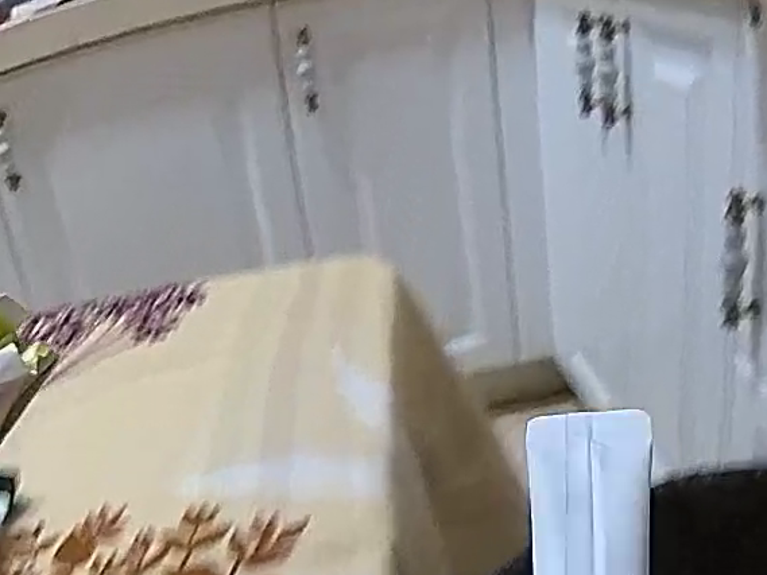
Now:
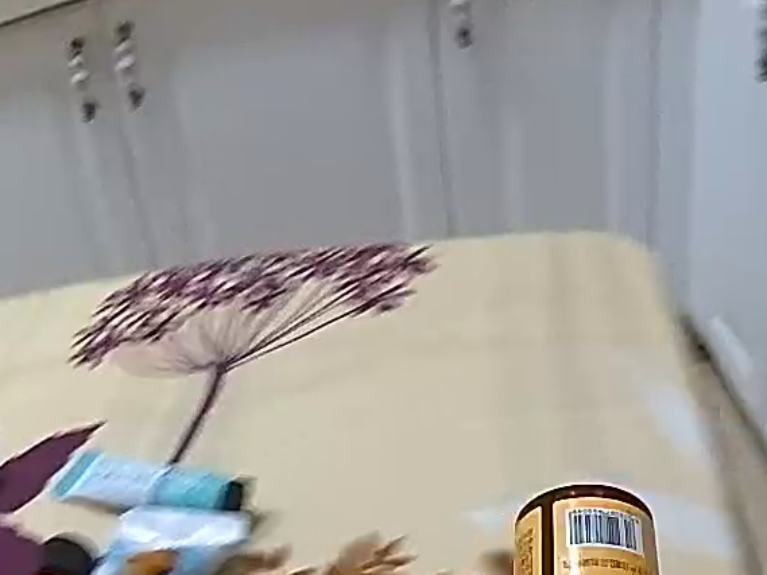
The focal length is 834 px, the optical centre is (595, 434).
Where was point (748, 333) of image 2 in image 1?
[602, 362]
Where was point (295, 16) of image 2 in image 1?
[154, 94]
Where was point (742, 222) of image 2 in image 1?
[586, 257]
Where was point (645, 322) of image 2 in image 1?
[364, 323]
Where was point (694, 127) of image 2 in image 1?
[541, 170]
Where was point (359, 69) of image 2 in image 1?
[216, 141]
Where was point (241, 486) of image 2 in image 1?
[10, 478]
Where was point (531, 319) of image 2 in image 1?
[270, 331]
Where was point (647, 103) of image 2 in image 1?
[493, 151]
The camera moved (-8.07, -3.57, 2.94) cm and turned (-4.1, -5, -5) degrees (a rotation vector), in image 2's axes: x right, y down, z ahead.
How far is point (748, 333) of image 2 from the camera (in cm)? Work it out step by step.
Match in image 1: (602, 362)
Lens distortion: small
With the camera's turn undone = (602, 362) rotated by (4.1, 5, 5) degrees = (684, 305)
Parallax in x = 684 - 748 = -64 px
Pixels from centre = 684 - 595 = 89 px
Depth = (focal length · move right - pixels from centre · move ahead) / parallax = (834 · (-8.07) - 89 · 2.94) / (-64) = (-6730.38 - 261.66) / (-64) = -6992.04 / (-64) = 109.3 cm
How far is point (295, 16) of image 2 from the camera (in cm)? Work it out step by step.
Match in image 1: (154, 94)
Lens distortion: too large to triangulate
Depth by eye ≈ 89.9 cm
